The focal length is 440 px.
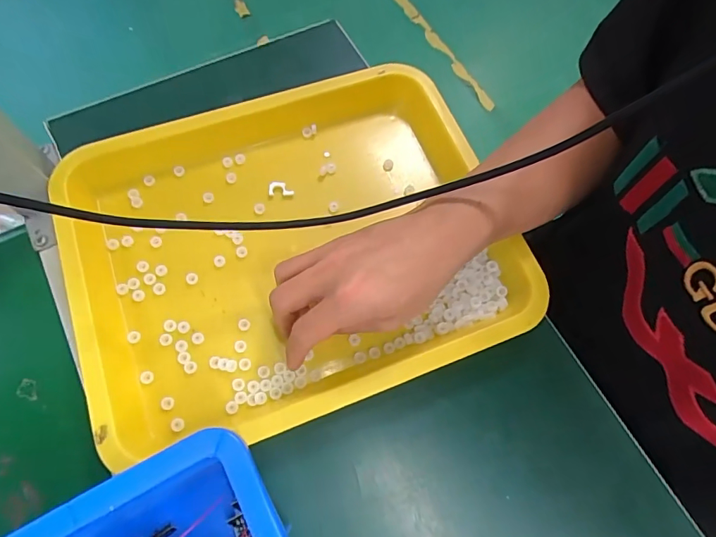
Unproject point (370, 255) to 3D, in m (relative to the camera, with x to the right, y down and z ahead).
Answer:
(0.007, -0.008, 0.276)

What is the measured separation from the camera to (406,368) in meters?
0.305

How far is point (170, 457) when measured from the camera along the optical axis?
0.776 ft

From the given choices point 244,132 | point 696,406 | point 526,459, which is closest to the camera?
point 696,406

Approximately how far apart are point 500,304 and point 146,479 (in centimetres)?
26.6

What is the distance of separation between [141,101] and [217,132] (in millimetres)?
122

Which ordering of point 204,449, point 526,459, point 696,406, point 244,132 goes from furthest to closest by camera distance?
point 244,132
point 526,459
point 696,406
point 204,449

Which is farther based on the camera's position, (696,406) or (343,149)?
(343,149)

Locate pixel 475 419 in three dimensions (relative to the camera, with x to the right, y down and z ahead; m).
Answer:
(0.084, 0.108, 0.320)

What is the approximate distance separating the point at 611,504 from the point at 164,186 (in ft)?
1.377

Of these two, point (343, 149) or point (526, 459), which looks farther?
point (343, 149)

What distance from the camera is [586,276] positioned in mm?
386

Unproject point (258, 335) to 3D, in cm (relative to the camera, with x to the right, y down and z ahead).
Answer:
(-7.7, 5.1, 33.4)

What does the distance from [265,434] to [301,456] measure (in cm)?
3.4

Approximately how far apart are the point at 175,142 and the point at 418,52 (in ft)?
5.125

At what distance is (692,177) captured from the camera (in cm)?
24.4

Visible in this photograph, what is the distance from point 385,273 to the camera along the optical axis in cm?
26.6

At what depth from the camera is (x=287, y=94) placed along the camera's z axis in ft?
1.234

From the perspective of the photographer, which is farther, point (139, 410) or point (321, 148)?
point (321, 148)

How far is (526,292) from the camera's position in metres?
0.333

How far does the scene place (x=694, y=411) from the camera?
0.919 feet

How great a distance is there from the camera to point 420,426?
1.039ft

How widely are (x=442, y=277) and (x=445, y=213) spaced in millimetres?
42
